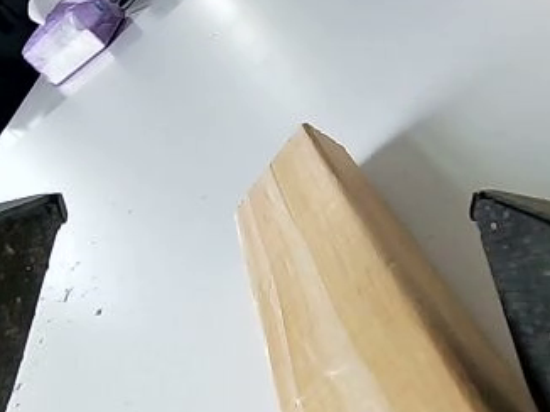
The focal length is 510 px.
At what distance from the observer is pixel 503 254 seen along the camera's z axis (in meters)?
0.085

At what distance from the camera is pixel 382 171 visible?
0.473 feet

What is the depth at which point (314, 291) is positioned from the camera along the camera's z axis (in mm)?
114

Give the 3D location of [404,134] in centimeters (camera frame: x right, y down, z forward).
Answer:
(3.7, -2.1, 14.8)

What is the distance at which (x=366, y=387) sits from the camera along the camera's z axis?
0.297 ft

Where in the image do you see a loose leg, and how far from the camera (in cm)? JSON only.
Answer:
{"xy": [370, 377], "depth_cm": 9.1}

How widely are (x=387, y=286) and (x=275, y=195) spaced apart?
5.8 centimetres

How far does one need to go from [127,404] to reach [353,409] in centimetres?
8.2

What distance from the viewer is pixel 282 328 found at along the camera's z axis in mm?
115

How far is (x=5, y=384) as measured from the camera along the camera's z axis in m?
0.077

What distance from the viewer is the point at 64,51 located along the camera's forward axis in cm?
64.1

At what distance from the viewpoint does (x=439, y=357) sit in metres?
0.086

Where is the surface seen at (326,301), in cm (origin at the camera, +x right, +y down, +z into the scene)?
(1.1, 2.0, 10.9)
